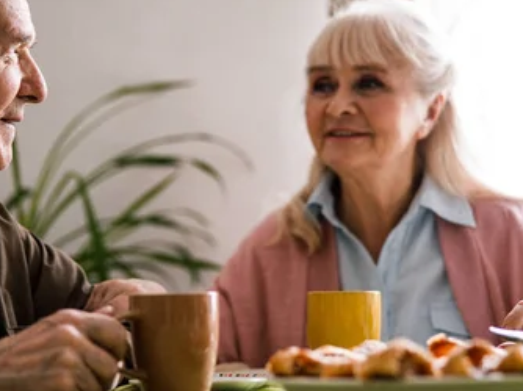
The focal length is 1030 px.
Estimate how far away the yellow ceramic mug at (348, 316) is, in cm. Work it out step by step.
Endpoints: (306, 318), (381, 318)
Real span ~ 11.2 cm
Span in the image = 381 - 306 = 75 px
Depth = focal length * real span / span in the image = 1030 * 11.2 / 75 = 153.8 cm
